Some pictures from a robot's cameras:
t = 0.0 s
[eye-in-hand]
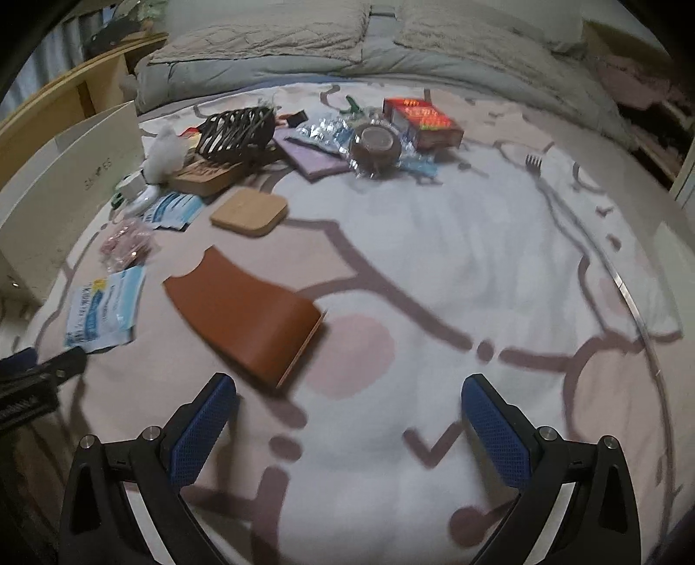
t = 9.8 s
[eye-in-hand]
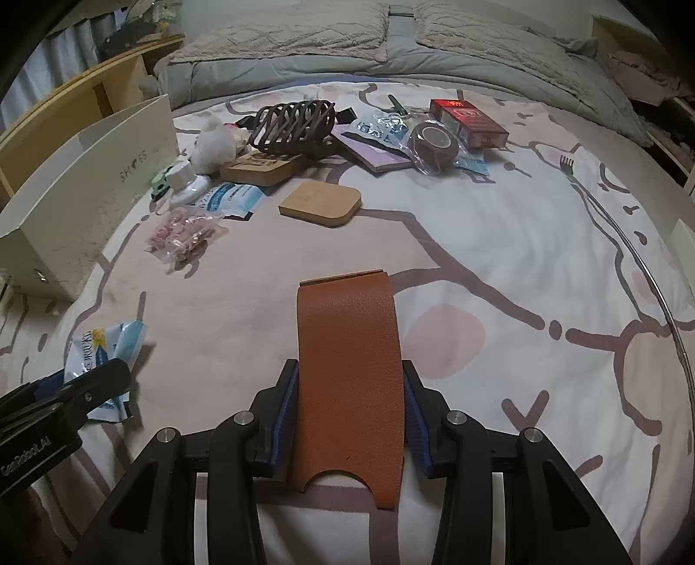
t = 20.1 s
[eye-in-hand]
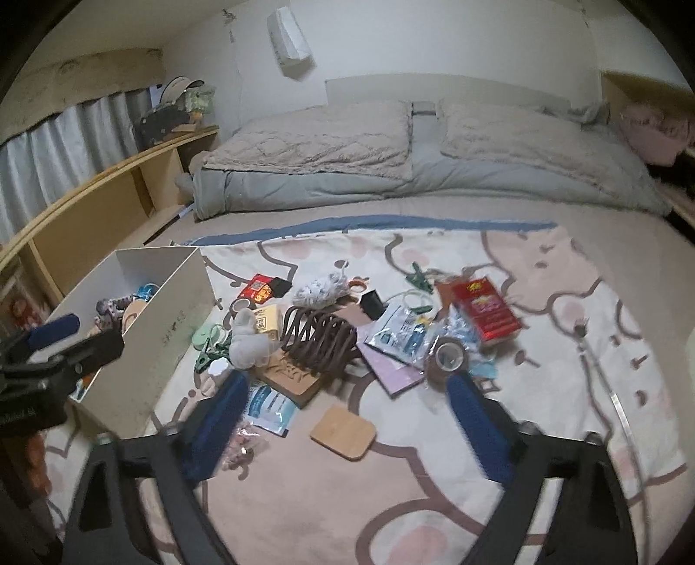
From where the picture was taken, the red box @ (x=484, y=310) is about 11 inches away.
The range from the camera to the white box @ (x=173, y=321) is 13 inches.
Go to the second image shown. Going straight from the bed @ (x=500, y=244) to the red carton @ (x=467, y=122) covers 6 inches.
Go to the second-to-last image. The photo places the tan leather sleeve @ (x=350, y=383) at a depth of 4 inches.
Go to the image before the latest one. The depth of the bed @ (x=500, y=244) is 7 inches.
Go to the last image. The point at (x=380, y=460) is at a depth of 8 inches.
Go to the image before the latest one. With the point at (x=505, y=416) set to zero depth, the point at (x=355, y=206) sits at 3 inches.
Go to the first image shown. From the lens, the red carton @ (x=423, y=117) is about 9 inches away.
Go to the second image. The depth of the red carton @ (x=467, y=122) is 9 inches.
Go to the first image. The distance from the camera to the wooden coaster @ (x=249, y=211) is 7 inches.
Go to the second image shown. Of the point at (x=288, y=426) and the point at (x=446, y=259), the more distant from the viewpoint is the point at (x=446, y=259).
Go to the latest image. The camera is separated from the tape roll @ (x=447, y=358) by 10 inches.
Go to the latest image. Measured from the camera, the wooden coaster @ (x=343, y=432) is 9 inches away.
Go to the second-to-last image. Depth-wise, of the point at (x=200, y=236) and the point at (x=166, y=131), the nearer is the point at (x=200, y=236).
